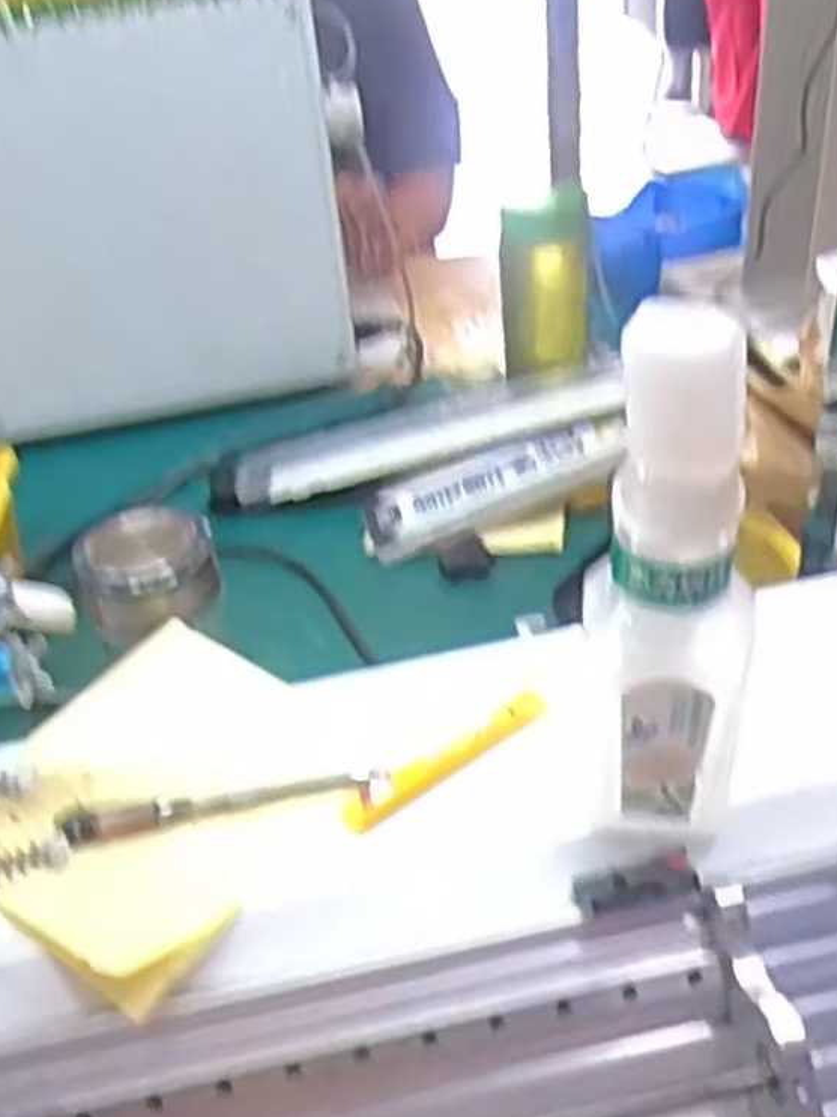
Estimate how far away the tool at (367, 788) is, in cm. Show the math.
Opposite edges: (60, 835), (547, 707)
True size across the view ≈ 21.0 cm
Apparent size = √((547 − 60)² + (835 − 707)²) = 504 px
Focal length ≈ 1120 px
Distance = focal length × true size ÷ apparent size = 1120 × 21.0 ÷ 504 = 46.7 cm
